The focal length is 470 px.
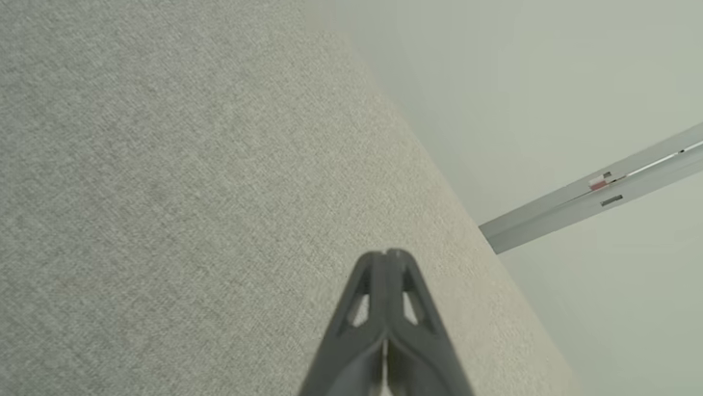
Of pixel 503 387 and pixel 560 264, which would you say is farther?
pixel 560 264

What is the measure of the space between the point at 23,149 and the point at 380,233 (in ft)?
0.68

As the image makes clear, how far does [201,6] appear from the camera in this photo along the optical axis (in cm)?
28.8

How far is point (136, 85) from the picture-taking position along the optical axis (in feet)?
0.72

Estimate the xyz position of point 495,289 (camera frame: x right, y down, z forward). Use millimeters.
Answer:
(144, 89, 451)

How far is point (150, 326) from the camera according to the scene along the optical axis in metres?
0.17

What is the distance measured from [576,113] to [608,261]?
0.29m

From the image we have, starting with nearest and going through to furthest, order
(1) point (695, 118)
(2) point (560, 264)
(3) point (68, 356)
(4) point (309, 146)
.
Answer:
(3) point (68, 356) → (4) point (309, 146) → (1) point (695, 118) → (2) point (560, 264)

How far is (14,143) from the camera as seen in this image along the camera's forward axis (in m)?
0.17

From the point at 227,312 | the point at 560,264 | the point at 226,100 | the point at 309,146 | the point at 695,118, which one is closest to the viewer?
the point at 227,312

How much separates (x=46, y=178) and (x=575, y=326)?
0.96 m

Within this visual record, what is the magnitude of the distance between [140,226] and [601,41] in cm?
70.0

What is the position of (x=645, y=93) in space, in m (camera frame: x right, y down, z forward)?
(0.439, -0.156, 0.686)

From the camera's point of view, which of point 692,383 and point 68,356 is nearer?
point 68,356

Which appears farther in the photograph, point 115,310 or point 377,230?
point 377,230

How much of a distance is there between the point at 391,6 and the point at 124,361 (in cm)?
68.6

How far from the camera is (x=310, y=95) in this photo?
13.18 inches

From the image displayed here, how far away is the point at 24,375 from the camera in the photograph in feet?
0.46

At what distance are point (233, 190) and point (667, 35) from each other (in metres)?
0.68

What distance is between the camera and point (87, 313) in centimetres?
16.0

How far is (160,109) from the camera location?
22.3 cm

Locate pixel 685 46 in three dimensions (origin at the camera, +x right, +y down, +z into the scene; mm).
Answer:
(468, -213, 643)

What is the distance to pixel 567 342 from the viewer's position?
3.038 ft
